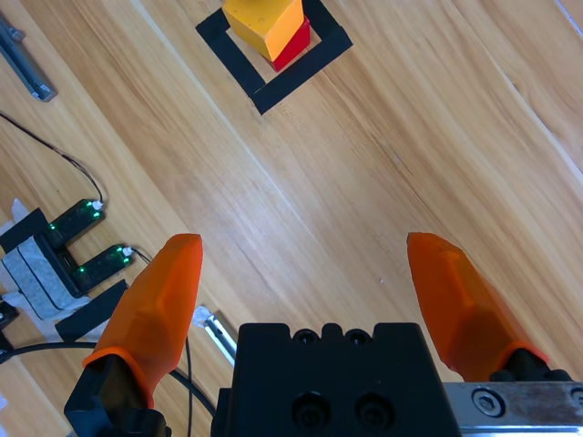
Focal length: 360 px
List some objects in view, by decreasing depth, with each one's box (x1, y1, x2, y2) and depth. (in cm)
silver metal rod: [194, 306, 237, 366]; 32.8 cm
dark gray metal tool: [0, 14, 57, 102]; 32.6 cm
red block: [268, 15, 311, 72]; 29.8 cm
yellow block: [222, 0, 303, 61]; 24.2 cm

